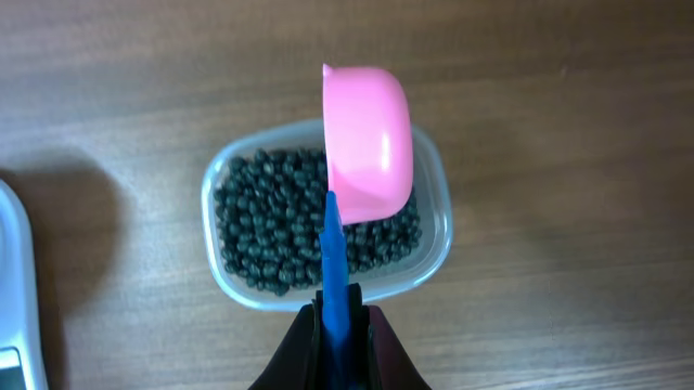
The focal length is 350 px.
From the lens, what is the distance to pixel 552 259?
0.295 meters

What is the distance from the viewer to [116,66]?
0.316 m

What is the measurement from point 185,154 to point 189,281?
110 mm

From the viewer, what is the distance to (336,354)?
2.99 inches

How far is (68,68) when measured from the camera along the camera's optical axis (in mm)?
316

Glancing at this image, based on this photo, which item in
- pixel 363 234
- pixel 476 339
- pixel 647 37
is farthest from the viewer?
pixel 647 37

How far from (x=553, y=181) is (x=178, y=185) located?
325 mm

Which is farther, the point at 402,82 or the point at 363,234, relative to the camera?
the point at 402,82

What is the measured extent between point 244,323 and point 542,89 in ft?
1.077

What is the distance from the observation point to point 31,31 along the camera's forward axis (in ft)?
1.050

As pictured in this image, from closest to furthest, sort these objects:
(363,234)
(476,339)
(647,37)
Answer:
1. (363,234)
2. (476,339)
3. (647,37)

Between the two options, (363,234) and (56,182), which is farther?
(56,182)

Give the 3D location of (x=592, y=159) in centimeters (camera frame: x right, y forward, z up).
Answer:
(21.6, 30.2, 3.0)

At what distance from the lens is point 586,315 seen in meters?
0.290

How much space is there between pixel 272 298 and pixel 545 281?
8.89 inches

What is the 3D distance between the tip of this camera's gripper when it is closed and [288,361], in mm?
32

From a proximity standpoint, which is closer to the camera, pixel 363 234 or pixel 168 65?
pixel 363 234

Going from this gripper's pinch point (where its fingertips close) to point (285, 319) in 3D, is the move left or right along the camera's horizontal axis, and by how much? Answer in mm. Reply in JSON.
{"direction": "left", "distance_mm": 48}

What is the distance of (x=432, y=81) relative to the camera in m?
0.310

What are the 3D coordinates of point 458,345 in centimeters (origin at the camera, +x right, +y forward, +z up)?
(9.5, 29.0, -12.5)

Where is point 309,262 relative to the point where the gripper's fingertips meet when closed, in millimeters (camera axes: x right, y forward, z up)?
(-23, 144, -12)

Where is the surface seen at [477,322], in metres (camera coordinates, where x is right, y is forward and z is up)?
(0.112, 0.291, -0.107)

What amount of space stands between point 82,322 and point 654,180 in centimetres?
50.4

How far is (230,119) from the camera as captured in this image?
12.20 inches

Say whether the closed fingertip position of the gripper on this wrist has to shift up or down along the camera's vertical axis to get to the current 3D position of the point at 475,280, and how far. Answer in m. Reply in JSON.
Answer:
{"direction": "down", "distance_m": 0.037}

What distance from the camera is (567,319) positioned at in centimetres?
29.0

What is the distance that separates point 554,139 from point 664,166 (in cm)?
9.6
